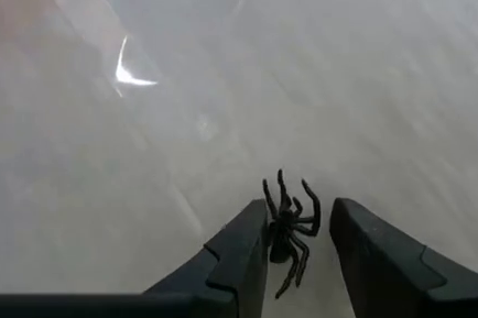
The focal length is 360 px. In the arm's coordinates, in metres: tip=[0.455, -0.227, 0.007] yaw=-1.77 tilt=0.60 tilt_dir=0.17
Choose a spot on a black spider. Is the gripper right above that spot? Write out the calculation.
Black spider: at (290, 225)
Where the gripper would land: (310, 223)
Gap right in the picture ≈ -0.005 m
Gap up in the picture ≈ -0.001 m
Picture right, in the arm's axes = (cos(yaw), sin(yaw)) = (cos(-1.77), sin(-1.77)) = (-0.198, -0.980)
Picture up, in the arm's axes = (-sin(yaw), cos(yaw)) = (0.980, -0.198)
Move = gap right × picture right + gap up × picture up = -0.005 × (-0.198, -0.980) + (-0.001) × (0.980, -0.198) = (0.000, 0.005) m
New position = tip + move = (0.455, -0.227) + (0.000, 0.005) = (0.455, -0.222) m
Length of the move = √(0.000² + 0.005²) = 0.005 m
Lined up (within 0.02 m)? 0.005 < 0.02, so yes
